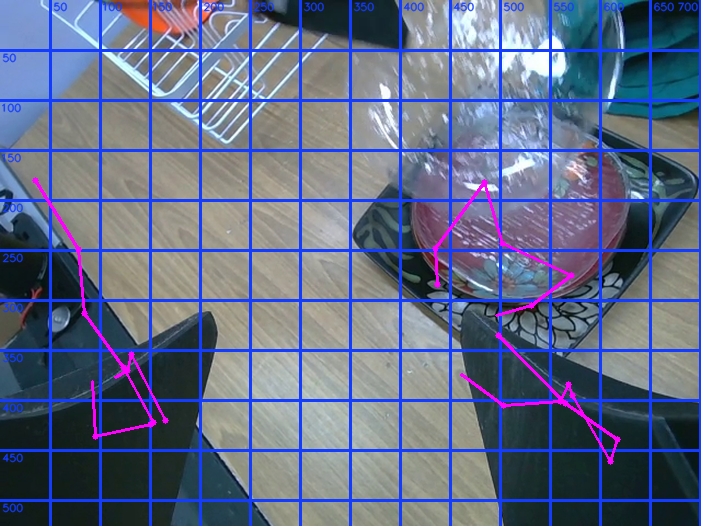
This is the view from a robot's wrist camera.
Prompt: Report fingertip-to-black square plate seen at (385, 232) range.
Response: 0.22 meters

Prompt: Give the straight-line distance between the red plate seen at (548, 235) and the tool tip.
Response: 0.22 meters

